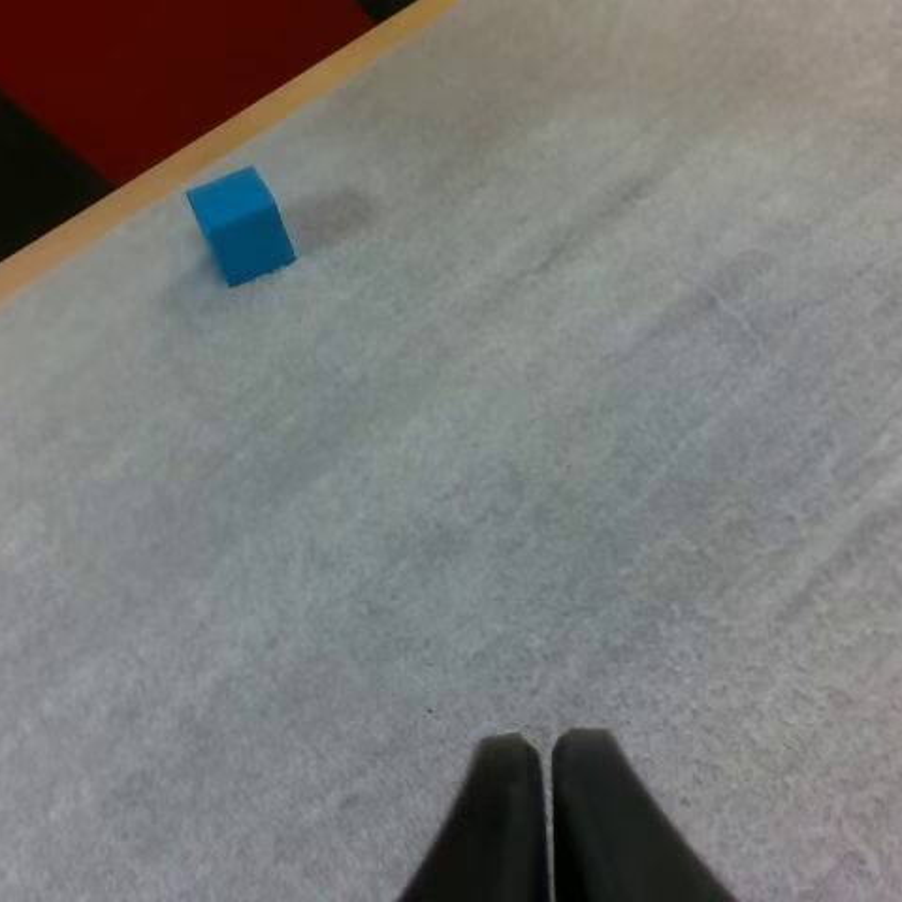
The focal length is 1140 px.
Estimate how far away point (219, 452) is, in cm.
53.1
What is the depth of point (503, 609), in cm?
45.5
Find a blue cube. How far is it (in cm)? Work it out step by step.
Pixel: (234, 209)
Endpoints: (222, 178), (263, 273)
Apparent size = √((263 - 222)² + (273 - 178)²) = 103 px
Physical size ≈ 5.2 cm
Distance = focal length × physical size / apparent size = 1140 × 5.2 / 103 = 57.6 cm
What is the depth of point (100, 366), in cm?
57.9
